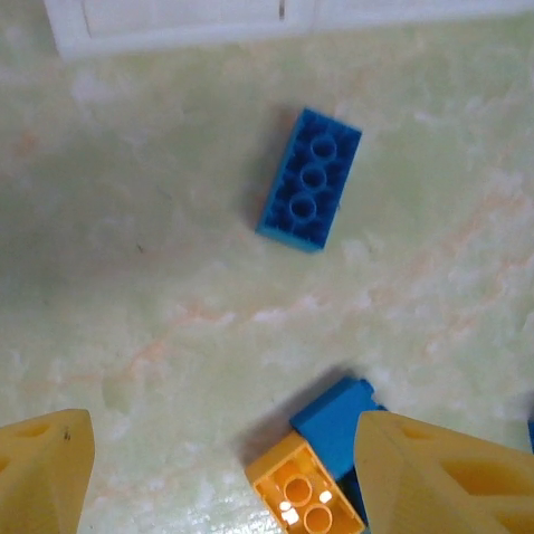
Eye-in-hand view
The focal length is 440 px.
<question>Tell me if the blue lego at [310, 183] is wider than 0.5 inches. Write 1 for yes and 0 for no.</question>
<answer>1</answer>
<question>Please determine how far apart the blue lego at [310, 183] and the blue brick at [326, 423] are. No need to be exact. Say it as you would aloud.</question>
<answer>five inches</answer>
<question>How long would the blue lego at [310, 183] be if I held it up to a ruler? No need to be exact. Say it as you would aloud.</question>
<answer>three inches</answer>
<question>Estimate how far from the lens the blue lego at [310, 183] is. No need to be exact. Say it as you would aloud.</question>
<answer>nine inches</answer>
